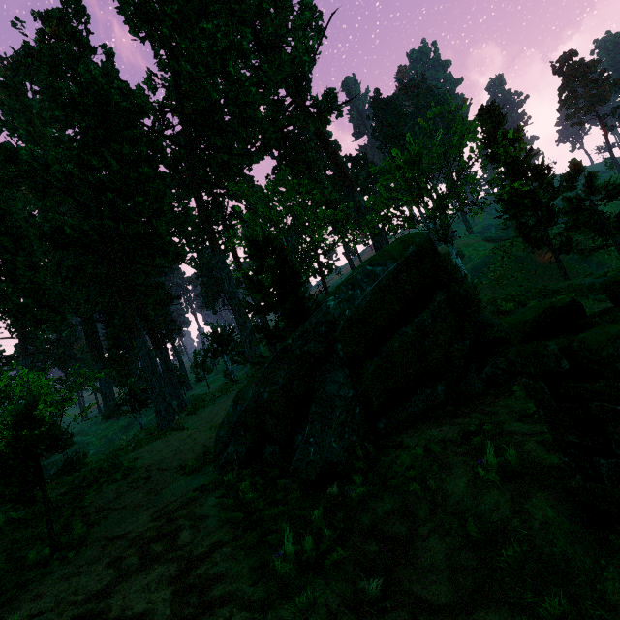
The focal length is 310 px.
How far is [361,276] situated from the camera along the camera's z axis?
773 centimetres

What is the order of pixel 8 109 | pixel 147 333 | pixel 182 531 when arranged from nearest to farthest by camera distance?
pixel 182 531, pixel 147 333, pixel 8 109

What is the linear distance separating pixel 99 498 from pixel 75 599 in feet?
21.1

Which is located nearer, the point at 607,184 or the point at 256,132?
the point at 607,184

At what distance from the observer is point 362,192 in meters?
53.8

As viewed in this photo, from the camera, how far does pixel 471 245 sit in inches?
1772

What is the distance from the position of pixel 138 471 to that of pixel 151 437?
240 inches

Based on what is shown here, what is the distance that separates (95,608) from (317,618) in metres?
3.59

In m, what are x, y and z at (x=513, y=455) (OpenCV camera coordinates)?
(2.66, 1.91, 4.05)

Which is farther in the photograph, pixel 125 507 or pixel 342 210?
pixel 342 210

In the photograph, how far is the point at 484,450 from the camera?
16.0ft

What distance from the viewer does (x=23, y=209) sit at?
49.3 meters

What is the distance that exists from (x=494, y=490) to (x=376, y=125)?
203 feet

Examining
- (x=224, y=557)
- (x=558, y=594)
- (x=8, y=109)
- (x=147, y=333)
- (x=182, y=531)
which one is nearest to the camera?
(x=558, y=594)

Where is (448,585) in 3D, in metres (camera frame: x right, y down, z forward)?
(1.60, 3.20, 3.60)

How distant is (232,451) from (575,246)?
96.5 feet

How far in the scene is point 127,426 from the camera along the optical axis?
119 feet

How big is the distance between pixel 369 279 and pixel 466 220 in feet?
204

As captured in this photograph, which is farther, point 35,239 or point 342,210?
point 342,210

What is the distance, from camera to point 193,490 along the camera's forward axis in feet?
24.9

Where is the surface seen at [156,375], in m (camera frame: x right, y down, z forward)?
(-11.04, 4.70, 22.30)

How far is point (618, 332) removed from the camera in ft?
7.51

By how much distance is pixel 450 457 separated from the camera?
17.3 ft
